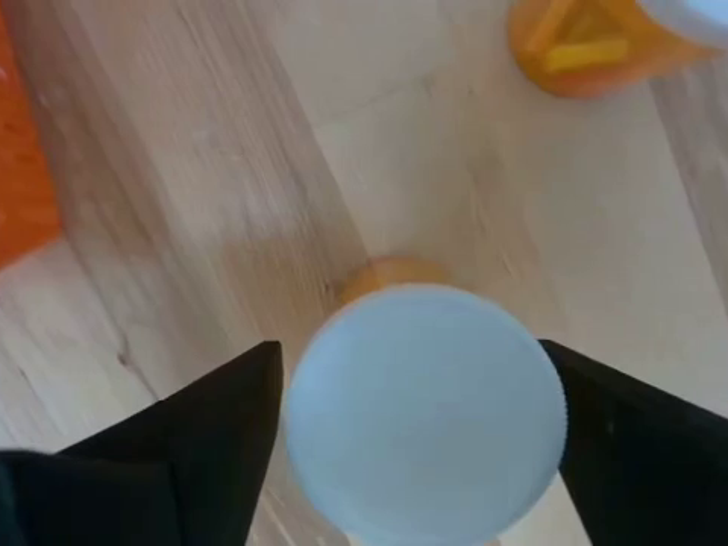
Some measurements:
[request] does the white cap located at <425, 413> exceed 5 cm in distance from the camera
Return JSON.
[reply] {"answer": true}
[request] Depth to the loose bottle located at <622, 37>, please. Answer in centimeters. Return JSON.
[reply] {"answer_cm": 11.3}
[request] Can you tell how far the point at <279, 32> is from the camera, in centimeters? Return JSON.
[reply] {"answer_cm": 13.0}
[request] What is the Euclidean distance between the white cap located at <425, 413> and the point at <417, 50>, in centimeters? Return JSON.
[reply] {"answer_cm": 9.7}
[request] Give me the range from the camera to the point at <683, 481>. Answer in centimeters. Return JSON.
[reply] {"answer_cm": 6.1}
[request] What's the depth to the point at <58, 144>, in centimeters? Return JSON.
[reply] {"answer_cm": 13.5}
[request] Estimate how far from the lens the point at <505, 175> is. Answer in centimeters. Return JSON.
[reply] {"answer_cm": 13.5}
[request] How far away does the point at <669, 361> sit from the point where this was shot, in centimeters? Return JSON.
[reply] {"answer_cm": 14.2}
